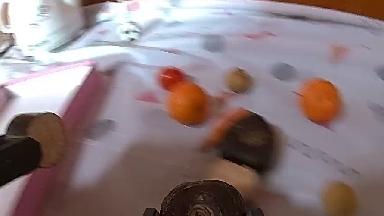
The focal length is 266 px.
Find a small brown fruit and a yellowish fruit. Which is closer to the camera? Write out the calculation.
Small brown fruit: at (238, 80), depth ≈ 26.6 cm
Yellowish fruit: at (339, 198), depth ≈ 16.0 cm
Depths: 16.0 < 26.6
Answer: yellowish fruit
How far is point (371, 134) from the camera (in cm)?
21.9
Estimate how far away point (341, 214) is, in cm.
15.9
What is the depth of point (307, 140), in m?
0.224
